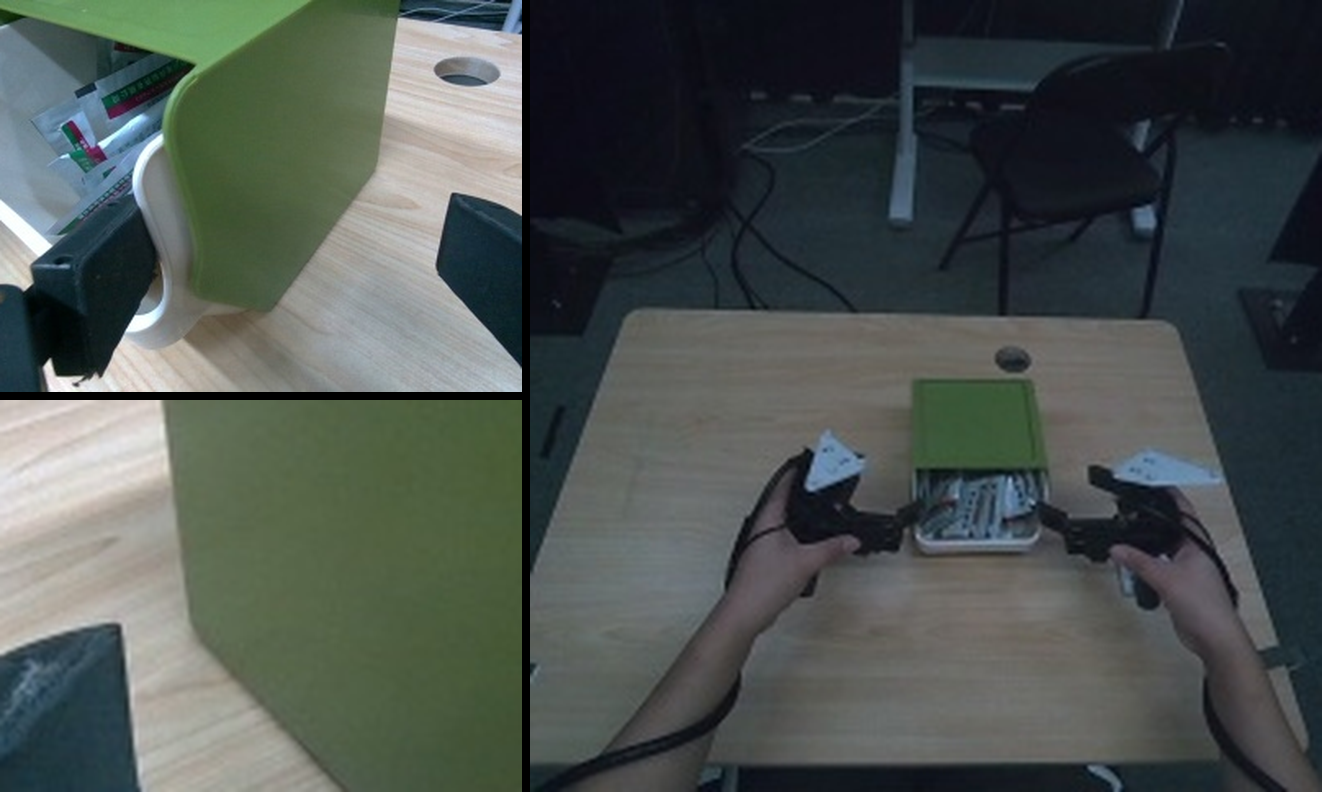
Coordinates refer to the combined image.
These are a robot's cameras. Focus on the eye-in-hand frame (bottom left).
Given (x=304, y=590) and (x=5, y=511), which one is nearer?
(x=304, y=590)

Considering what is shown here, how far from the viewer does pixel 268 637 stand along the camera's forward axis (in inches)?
7.51

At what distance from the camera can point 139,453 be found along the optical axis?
29.4 cm

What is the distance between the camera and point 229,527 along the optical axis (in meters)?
0.184

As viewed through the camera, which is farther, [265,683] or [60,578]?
[60,578]

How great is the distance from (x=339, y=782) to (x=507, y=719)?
0.234ft

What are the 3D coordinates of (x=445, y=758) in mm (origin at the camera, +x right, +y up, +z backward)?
(33, -29, -149)

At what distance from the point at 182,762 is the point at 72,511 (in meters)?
0.101

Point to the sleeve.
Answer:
[461, 547]

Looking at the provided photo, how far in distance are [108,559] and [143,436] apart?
2.45 inches

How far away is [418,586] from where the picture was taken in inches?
5.29

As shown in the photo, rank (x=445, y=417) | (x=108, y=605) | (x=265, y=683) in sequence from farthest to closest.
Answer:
(x=108, y=605) > (x=265, y=683) > (x=445, y=417)

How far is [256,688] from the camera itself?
0.209m

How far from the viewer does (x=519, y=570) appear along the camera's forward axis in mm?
112

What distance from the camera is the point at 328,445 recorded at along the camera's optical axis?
140 millimetres

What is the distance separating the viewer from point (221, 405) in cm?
16.6

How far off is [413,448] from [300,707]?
86 mm

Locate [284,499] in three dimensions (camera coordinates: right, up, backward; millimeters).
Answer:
(5, 18, -160)
